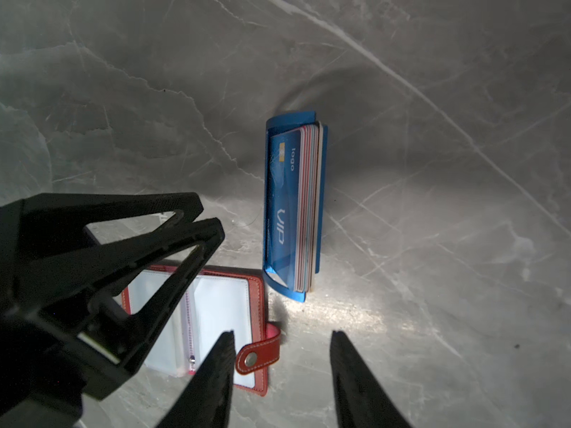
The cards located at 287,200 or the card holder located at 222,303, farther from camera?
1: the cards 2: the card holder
2

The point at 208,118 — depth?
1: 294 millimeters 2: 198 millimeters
2

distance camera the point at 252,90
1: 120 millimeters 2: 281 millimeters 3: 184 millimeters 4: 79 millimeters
3

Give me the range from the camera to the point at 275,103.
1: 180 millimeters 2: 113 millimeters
1

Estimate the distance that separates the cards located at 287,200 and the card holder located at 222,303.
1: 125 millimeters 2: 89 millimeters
1

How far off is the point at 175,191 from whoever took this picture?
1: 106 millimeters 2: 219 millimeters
2

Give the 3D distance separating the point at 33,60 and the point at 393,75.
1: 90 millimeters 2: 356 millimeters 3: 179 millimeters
2

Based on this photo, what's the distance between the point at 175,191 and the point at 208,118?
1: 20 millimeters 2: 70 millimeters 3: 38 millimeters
2

